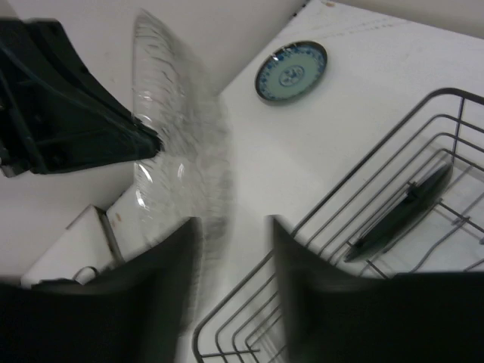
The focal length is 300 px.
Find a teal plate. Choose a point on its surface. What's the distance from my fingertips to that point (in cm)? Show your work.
Where the fingertips would meet: at (232, 222), depth ≈ 14.9 cm
Teal plate: at (288, 73), depth ≈ 59.7 cm
Ahead = object depth - fingertip depth = 59.7 - 14.9 = 44.8 cm
Right of the fingertips ≈ 9.6 cm
Down from the fingertips ≈ -23.9 cm
Distance = √(ahead² + right² + down²) = √(44.8² + 9.6² + (-23.9)²) = 51.7 cm
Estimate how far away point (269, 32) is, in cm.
71.8
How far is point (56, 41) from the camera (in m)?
0.20
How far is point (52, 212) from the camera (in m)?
0.70
